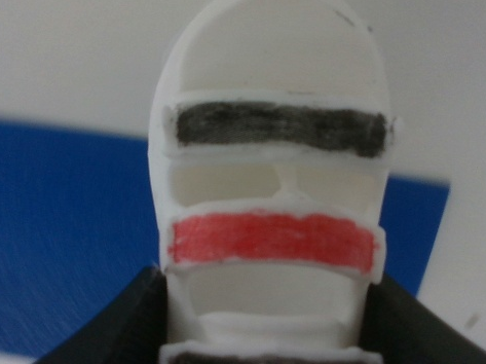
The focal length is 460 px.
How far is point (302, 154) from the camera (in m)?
0.087
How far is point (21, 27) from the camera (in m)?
0.150
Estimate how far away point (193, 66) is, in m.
0.090
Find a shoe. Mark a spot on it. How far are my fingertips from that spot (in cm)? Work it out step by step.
Where the fingertips would meet: at (256, 306), depth ~ 11.9 cm
Shoe: at (271, 157), depth ~ 8.7 cm
Forward = object depth - fingertip depth = 8.7 - 11.9 = -3.2 cm
Right of the fingertips ~ 0.1 cm
Down from the fingertips ~ -3.6 cm
Total distance = sqrt(forward**2 + right**2 + down**2) = sqrt((-3.2)**2 + 0.1**2 + (-3.6)**2) = 4.8 cm
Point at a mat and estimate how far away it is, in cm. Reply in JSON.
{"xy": [19, 230], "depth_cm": 16.7}
